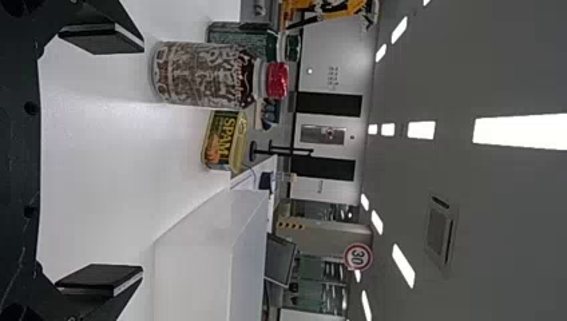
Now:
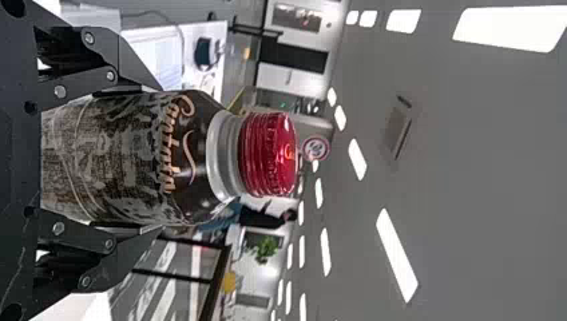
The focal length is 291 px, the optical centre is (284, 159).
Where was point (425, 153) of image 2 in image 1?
[476, 254]
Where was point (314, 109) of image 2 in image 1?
[348, 215]
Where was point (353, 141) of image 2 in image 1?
[395, 246]
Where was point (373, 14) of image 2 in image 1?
[392, 125]
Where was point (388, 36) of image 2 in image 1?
[410, 143]
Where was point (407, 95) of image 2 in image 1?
[442, 196]
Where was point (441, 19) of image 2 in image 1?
[457, 127]
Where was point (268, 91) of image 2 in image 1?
[301, 201]
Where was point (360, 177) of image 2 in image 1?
[411, 285]
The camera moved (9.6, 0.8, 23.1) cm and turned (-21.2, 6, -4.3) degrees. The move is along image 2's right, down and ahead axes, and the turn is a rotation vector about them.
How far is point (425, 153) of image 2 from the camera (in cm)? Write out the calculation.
In image 1: (476, 254)
Lens distortion: small
Corrected for the turn = (476, 254) rotated by (21.2, -6, 4.3) degrees = (423, 152)
Parallax in x = 423 - 425 = -2 px, too small to triangulate
Depth by eye ≈ 302.5 cm
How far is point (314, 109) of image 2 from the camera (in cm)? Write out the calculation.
In image 1: (348, 215)
Lens distortion: small
Corrected for the turn = (348, 215) rotated by (21.2, -6, 4.3) degrees = (316, 109)
Parallax in x = 316 - 314 = 2 px, too small to triangulate
Depth by eye ≈ 840.4 cm
